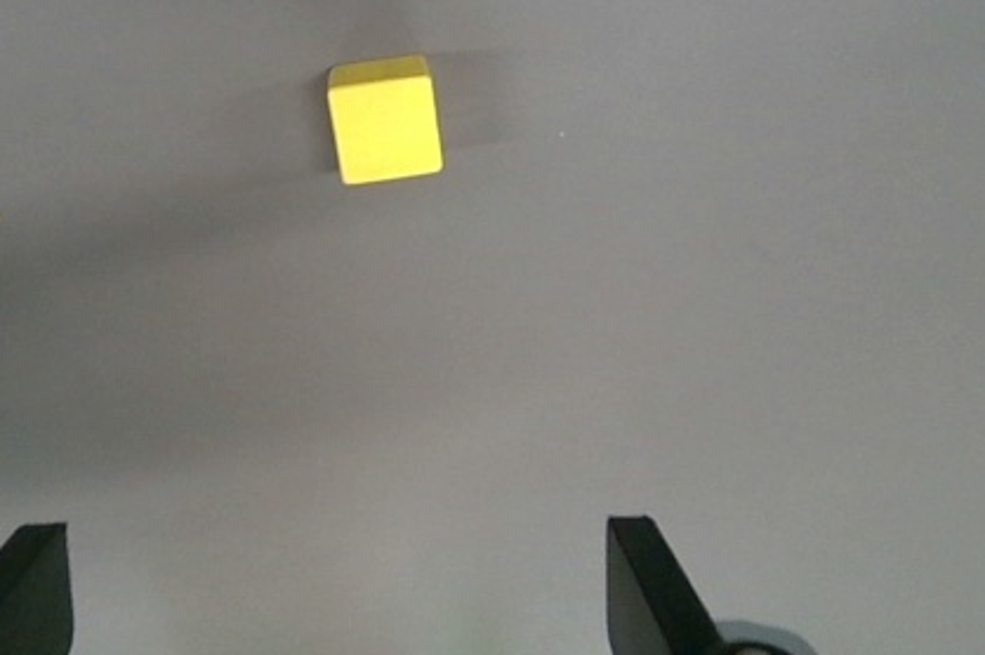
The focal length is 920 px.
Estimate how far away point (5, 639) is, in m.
0.125
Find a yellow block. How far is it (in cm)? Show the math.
Pixel: (387, 118)
Opposite edges: (330, 128), (437, 112)
Span in pixels = sqrt((437 - 330)**2 + (128 - 112)**2) = 108 px
Real span ~ 5.2 cm
Depth = focal length * real span / span in pixels = 920 * 5.2 / 108 = 44.3 cm
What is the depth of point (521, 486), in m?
0.579
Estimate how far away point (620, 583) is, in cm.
14.4
